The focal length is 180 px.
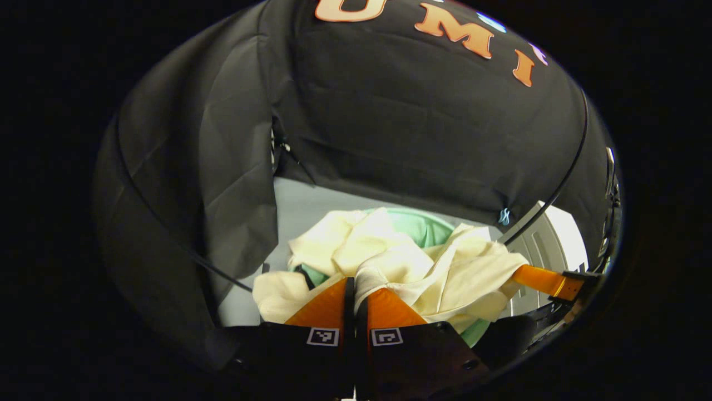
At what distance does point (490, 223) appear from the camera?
3.303 ft

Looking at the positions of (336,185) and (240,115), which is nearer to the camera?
(240,115)

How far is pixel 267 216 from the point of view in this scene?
0.687 metres

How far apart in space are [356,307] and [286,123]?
3.044 ft

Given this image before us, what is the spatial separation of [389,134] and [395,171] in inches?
9.23

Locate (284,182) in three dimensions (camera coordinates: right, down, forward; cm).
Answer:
(-38.5, -12.7, 91.1)

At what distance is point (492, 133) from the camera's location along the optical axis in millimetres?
597

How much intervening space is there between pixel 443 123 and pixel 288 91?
2.421ft

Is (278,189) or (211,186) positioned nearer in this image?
(211,186)

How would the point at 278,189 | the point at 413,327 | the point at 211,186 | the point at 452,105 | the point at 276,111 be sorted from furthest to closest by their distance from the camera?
1. the point at 278,189
2. the point at 276,111
3. the point at 452,105
4. the point at 211,186
5. the point at 413,327

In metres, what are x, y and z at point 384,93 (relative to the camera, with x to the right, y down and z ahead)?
(0.120, -0.515, 0.599)

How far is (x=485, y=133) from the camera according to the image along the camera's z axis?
610 millimetres

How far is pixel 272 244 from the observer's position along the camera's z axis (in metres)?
0.663

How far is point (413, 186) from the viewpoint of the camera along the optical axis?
95.8 cm

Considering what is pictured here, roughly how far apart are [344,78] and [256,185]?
0.626m

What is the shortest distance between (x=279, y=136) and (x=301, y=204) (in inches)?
16.16

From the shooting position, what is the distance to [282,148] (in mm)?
810

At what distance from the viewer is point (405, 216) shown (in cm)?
36.7

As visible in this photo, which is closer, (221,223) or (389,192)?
(221,223)

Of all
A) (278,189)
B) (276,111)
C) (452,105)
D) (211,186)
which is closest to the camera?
(211,186)

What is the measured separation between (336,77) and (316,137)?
357mm

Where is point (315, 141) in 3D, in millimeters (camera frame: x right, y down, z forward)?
(-202, -357, 832)

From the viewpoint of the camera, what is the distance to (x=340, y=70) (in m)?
0.530
